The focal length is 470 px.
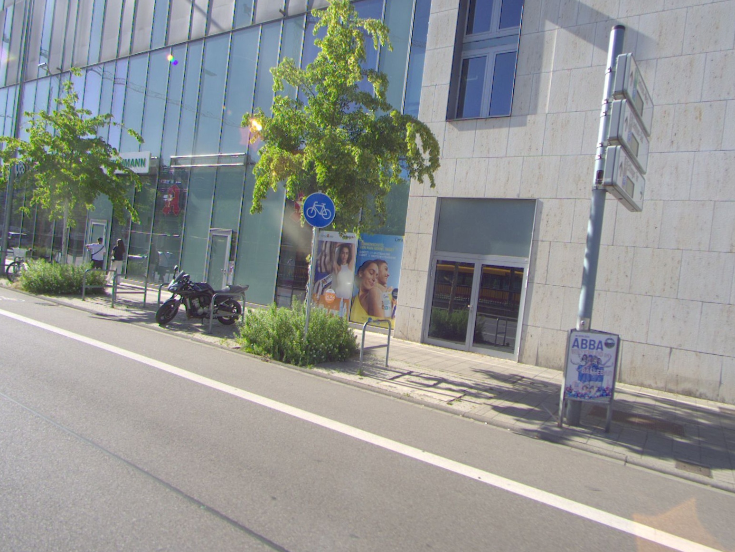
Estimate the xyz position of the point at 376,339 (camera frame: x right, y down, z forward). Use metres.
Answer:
(0.25, 1.50, 11.55)

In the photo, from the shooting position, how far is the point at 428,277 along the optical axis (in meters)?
11.6

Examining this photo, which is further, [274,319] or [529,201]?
[529,201]

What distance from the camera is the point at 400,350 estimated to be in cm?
1038

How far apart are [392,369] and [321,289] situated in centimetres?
592

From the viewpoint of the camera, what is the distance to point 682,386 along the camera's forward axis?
8.40 m

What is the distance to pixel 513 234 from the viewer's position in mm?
10585

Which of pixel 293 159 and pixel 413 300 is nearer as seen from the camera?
pixel 293 159

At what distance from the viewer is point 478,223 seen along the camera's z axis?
11072 millimetres

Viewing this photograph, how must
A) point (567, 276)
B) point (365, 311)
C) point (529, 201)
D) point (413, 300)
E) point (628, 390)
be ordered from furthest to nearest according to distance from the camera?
point (365, 311) > point (413, 300) > point (529, 201) > point (567, 276) > point (628, 390)

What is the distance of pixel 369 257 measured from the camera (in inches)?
513

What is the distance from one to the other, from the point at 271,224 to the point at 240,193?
1.93m

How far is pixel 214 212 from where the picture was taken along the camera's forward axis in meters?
17.0

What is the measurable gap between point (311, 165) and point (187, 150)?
10593 mm

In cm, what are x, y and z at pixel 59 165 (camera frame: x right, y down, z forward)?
(-910, -312, 1469)

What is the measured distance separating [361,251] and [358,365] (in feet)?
16.8

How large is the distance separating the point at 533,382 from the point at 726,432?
9.65 ft

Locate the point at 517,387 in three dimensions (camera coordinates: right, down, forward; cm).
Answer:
(258, 184, 780)

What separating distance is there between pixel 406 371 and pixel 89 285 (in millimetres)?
11371

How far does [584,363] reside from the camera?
591 centimetres

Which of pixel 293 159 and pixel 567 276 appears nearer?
pixel 293 159

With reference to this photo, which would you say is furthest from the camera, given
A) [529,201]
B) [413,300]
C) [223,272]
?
[223,272]

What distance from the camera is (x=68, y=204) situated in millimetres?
15264
